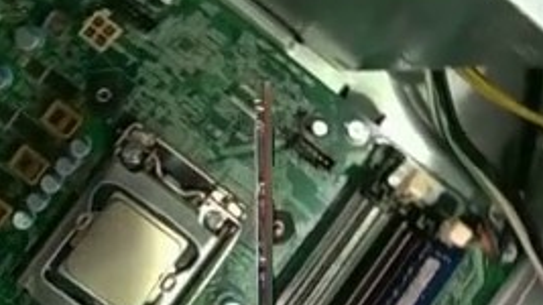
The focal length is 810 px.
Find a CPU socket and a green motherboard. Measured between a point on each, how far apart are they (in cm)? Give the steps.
CPU socket: pixel (149, 230), depth ≈ 26.6 cm
Green motherboard: pixel (1, 251), depth ≈ 26.5 cm
Offset in the image plane ≈ 4.9 cm
Depth offset = 26.6 − 26.5 = 0.1 cm
Distance = √(offset in the image plane² + depth offset²) = √(4.9² + 0.1²) = 4.9 cm
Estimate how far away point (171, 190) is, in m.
0.27
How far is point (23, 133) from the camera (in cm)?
26.7
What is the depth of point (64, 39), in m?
0.27
